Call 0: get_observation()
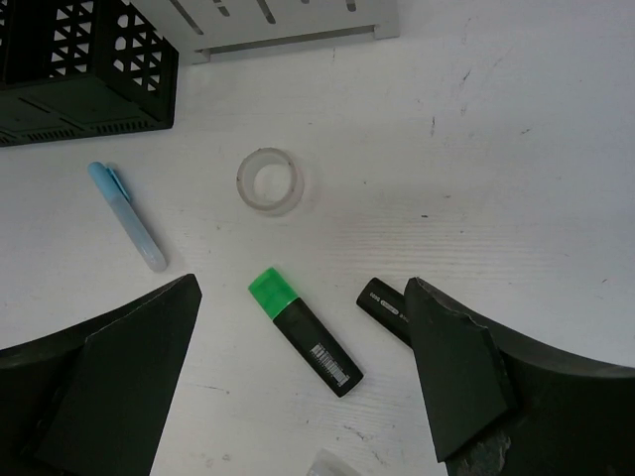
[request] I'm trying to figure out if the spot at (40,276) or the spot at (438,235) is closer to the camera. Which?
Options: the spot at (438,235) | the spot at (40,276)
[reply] the spot at (438,235)
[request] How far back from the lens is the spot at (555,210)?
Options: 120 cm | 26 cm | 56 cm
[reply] 26 cm
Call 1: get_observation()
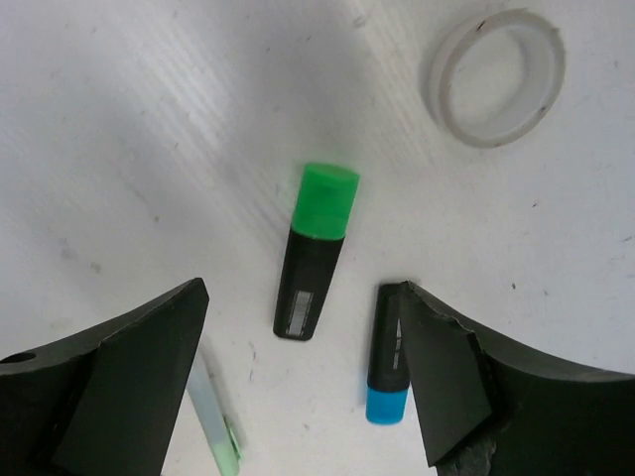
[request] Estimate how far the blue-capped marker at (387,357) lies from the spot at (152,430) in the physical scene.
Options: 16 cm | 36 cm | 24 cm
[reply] 16 cm
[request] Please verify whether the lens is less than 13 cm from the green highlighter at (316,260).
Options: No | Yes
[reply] No
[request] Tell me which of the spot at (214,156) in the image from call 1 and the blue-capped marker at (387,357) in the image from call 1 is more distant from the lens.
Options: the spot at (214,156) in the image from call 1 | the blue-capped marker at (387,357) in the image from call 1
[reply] the blue-capped marker at (387,357) in the image from call 1
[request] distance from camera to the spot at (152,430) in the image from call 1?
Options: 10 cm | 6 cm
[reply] 10 cm
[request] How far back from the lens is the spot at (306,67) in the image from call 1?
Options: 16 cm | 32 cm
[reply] 16 cm
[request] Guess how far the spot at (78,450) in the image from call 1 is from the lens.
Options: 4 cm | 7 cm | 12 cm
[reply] 7 cm
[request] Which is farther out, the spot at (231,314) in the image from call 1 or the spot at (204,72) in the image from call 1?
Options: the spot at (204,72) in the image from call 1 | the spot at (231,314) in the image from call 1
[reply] the spot at (231,314) in the image from call 1
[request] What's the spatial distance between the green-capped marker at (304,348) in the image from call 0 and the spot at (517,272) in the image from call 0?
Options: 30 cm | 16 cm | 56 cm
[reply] 16 cm
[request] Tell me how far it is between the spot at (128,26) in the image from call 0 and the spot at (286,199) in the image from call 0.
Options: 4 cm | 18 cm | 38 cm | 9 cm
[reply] 18 cm
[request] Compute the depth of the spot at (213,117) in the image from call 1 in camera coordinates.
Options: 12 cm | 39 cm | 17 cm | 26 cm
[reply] 17 cm
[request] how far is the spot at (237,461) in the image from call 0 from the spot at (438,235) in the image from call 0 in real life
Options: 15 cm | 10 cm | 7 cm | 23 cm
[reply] 23 cm
